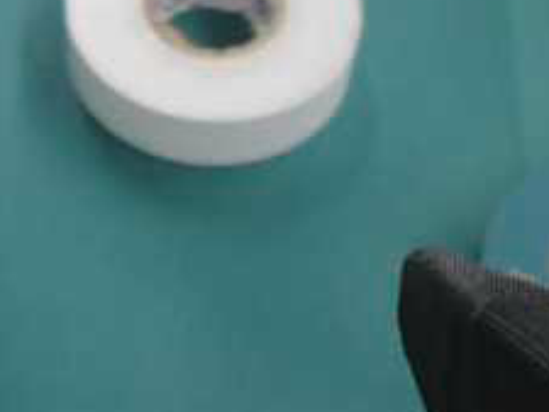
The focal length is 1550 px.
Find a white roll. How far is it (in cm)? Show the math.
Location: (186, 101)
Edge pixels: (69, 32), (359, 32)
Apparent size = 359 - 69 = 290 px
True size ~ 7.3 cm
Depth = focal length * true size / apparent size = 1550 * 7.3 / 290 = 39.0 cm
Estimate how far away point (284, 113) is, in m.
0.38
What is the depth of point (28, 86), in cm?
40.5
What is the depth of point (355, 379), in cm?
35.9
